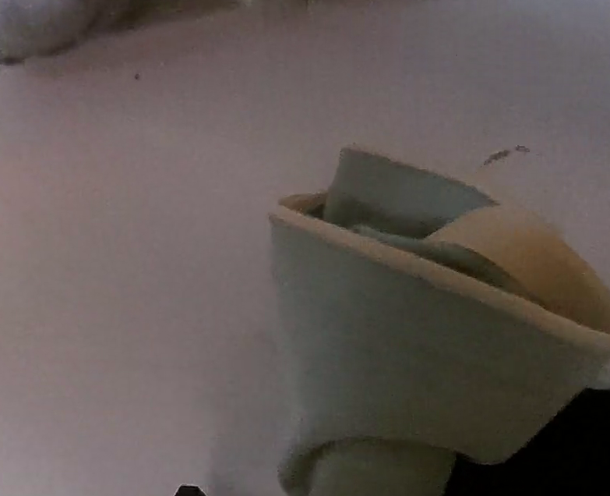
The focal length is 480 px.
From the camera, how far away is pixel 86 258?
13.5 cm

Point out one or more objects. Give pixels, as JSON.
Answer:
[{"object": "beige cuff", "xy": [406, 355]}]

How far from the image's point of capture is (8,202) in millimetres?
138

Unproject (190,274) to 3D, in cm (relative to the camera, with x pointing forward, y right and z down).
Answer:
(13.1, -3.2, 0.7)

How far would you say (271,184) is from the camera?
127 mm

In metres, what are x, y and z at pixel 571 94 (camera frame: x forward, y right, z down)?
(0.116, 0.073, -0.047)

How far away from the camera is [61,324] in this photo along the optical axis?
0.139 m

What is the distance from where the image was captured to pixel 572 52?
115 mm

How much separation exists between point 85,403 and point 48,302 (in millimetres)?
36

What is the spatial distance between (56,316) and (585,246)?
0.160 metres

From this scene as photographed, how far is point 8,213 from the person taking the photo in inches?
5.46

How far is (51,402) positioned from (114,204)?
72 mm

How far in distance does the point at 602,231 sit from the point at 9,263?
18.3 cm

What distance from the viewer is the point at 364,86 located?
12.3 centimetres

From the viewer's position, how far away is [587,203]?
0.116 metres
